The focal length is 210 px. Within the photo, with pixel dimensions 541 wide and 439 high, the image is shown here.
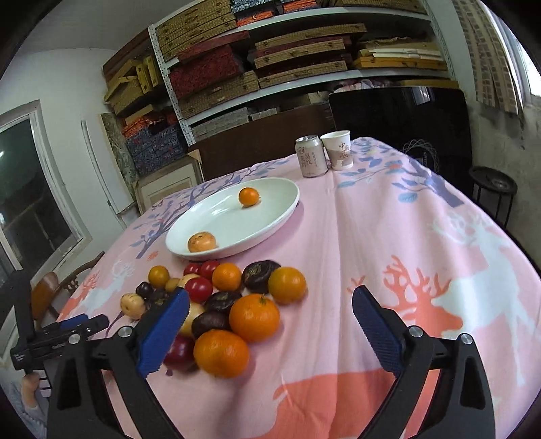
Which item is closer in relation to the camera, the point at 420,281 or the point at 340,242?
the point at 420,281

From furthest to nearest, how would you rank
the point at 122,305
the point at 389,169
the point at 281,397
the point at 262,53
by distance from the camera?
1. the point at 262,53
2. the point at 389,169
3. the point at 122,305
4. the point at 281,397

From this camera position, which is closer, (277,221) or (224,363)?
(224,363)

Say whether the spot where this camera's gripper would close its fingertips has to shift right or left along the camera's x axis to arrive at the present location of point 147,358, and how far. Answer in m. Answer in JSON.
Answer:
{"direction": "left", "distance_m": 0.048}

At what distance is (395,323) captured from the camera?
2.67 inches

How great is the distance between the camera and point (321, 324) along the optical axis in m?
0.168

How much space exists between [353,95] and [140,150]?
1561mm

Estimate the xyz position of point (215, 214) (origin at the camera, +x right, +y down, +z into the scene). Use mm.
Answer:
(-123, -36, 443)

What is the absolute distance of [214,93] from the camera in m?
1.027

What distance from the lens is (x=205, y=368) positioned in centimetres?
13.4

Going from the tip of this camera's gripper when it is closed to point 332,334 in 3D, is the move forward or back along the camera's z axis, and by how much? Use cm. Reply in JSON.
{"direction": "forward", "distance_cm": 2.6}

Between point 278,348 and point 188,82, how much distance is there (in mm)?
1344

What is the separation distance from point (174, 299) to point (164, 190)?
147.5 cm

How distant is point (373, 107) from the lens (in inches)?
34.74

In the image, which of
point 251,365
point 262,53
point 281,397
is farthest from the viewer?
point 262,53

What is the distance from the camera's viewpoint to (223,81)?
98.2cm

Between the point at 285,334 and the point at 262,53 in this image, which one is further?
the point at 262,53

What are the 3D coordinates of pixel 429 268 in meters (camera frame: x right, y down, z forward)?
(0.163, 0.039, 0.166)

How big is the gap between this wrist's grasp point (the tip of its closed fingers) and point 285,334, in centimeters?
7.3

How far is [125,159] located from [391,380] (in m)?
1.911

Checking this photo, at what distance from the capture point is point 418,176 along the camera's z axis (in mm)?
302

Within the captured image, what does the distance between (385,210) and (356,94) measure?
975 mm

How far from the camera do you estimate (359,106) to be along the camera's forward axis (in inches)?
35.42

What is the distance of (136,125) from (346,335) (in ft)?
6.047

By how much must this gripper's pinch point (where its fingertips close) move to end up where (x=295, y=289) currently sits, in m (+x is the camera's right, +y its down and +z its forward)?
(0.021, 0.019, 0.061)

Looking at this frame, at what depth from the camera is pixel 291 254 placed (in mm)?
269

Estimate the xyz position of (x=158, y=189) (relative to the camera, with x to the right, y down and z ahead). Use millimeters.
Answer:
(-831, -297, 1340)
